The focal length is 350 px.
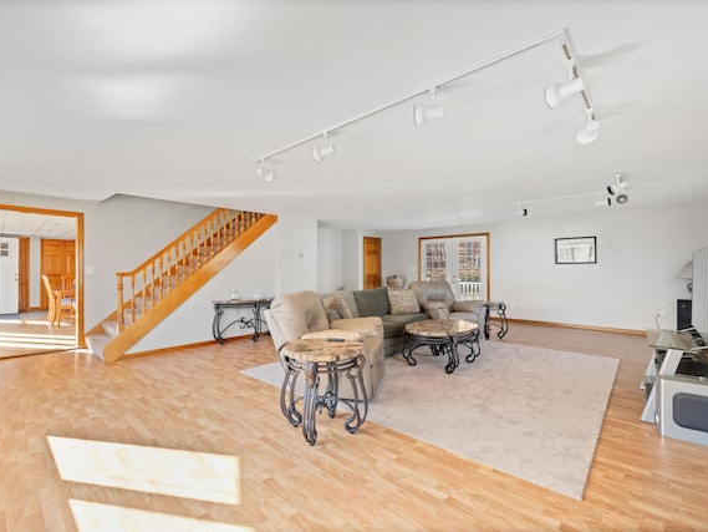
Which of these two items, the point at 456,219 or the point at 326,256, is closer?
the point at 456,219

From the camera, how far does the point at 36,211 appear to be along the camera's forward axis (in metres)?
4.89

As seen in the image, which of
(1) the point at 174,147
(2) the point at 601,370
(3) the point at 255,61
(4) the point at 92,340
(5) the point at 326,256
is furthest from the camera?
(5) the point at 326,256

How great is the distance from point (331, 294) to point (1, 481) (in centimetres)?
323

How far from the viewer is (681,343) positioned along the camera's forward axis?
323cm

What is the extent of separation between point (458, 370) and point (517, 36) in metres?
3.49

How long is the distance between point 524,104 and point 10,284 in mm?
11886

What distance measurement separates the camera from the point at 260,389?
3.52 m

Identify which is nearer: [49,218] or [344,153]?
[344,153]

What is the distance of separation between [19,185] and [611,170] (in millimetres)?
6874

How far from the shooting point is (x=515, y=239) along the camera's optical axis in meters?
7.95

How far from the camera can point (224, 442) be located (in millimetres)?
2443

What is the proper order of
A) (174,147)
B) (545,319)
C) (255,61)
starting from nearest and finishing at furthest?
(255,61) → (174,147) → (545,319)

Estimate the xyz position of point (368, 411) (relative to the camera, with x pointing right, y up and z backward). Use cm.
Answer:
(12, -122, -298)

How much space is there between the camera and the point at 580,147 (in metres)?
3.13

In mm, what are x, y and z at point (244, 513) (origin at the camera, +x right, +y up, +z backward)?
(-549, -1238, -1752)

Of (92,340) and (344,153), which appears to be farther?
(92,340)

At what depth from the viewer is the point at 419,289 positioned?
5.95 meters

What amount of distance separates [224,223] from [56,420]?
458 cm

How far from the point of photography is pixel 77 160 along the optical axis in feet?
10.7

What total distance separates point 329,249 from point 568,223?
5364 mm

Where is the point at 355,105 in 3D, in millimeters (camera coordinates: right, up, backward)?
(5, 1010, -2232)

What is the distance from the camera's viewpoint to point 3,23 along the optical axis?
142 cm
